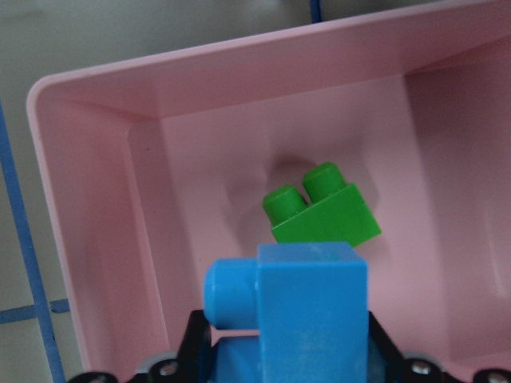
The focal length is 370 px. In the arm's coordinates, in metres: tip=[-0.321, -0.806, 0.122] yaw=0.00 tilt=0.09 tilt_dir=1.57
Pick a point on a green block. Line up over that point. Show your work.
Green block: at (338, 215)
Going straight down, the gripper lands at: (286, 325)
Offset right in the picture ≈ 0.040 m
Offset up in the picture ≈ 0.040 m
Picture right, in the arm's axes = (cos(yaw), sin(yaw)) = (cos(0.00), sin(0.00)) = (1.000, 0.000)
Picture up, in the arm's axes = (-sin(yaw), cos(yaw)) = (0.000, 1.000)
Move = offset right × picture right + offset up × picture up = 0.040 × (1.000, 0.000) + 0.040 × (0.000, 1.000) = (0.040, 0.040) m
Goal = tip + move = (-0.321, -0.806) + (0.040, 0.040) = (-0.281, -0.766) m
Distance to move = √(0.040² + 0.040²) = 0.057 m
Lined up before moving (within 0.02 m)? 0.057 ≥ 0.02, so no
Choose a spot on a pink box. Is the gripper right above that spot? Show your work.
Pink box: at (164, 148)
Going straight down, the gripper lands at: (286, 325)
Offset right in the picture ≈ -0.082 m
Offset up in the picture ≈ 0.090 m
Picture right, in the arm's axes = (cos(yaw), sin(yaw)) = (cos(0.00), sin(0.00)) = (1.000, 0.000)
Picture up, in the arm's axes = (-sin(yaw), cos(yaw)) = (0.000, 1.000)
Move = offset right × picture right + offset up × picture up = -0.082 × (1.000, 0.000) + 0.090 × (0.000, 1.000) = (-0.082, 0.090) m
Goal = tip + move = (-0.321, -0.806) + (-0.082, 0.090) = (-0.403, -0.716) m
Distance to move = √((-0.082)² + 0.090²) = 0.122 m
Lined up (within 0.02 m)? 0.122 ≥ 0.02, so no
